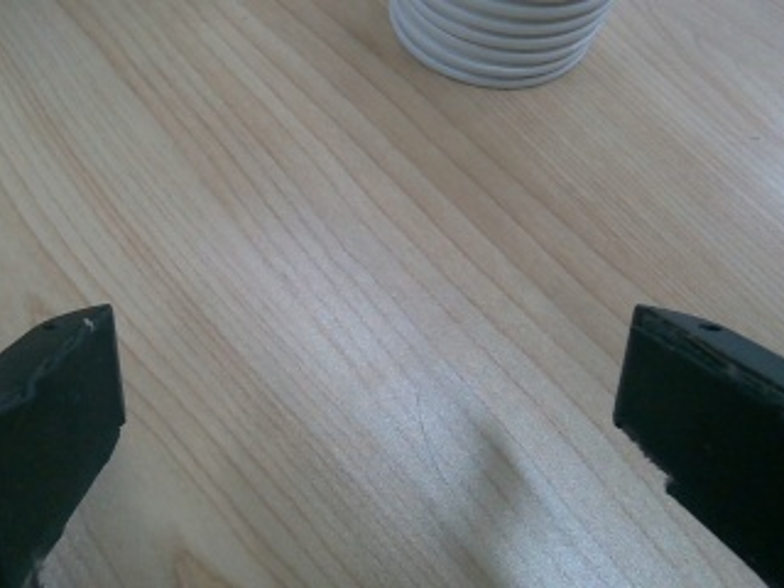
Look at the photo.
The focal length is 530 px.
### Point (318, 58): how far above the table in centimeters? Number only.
0.0

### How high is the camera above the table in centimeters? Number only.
12.7

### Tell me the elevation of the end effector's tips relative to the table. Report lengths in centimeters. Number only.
2.3

